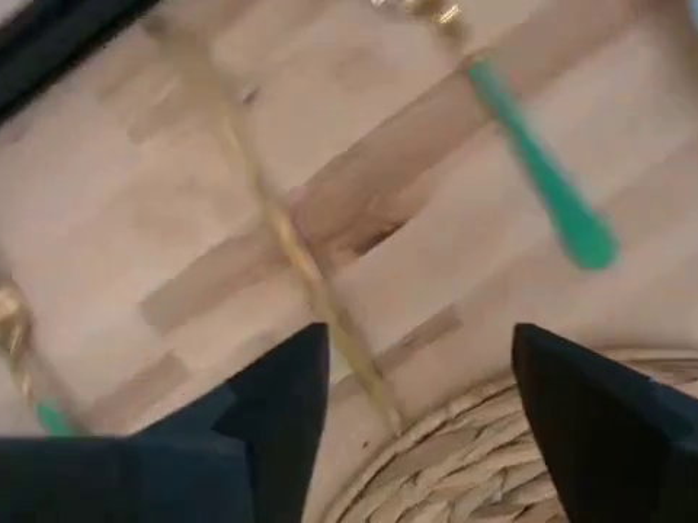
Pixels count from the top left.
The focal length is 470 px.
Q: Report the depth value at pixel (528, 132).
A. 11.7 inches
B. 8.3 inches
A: B. 8.3 inches
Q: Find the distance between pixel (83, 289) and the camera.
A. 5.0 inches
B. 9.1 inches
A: B. 9.1 inches
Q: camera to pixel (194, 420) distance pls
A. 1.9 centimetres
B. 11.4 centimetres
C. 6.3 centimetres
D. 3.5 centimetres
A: C. 6.3 centimetres
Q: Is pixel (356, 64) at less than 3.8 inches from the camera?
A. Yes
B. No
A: B. No
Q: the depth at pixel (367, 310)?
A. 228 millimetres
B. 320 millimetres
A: A. 228 millimetres
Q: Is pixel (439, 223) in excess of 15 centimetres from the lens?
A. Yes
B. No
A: A. Yes
